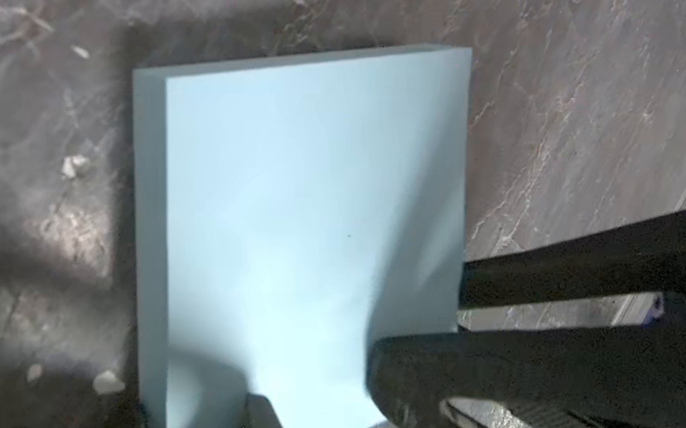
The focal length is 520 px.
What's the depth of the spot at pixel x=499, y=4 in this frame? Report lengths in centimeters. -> 15.3cm.
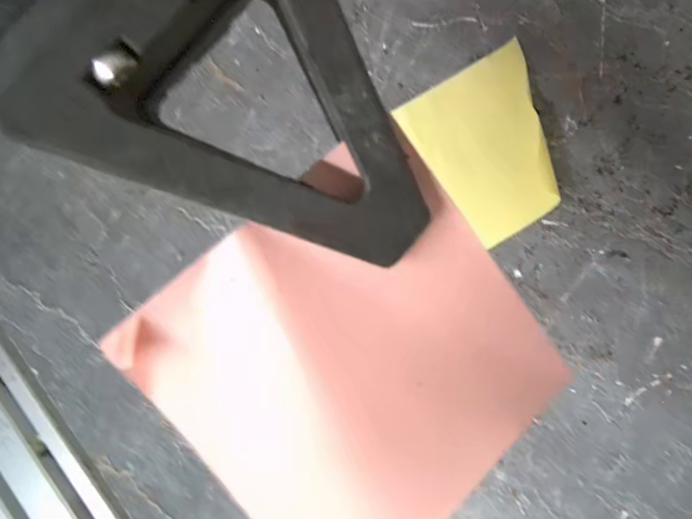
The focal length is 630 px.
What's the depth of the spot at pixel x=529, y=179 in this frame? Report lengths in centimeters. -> 27.5cm.
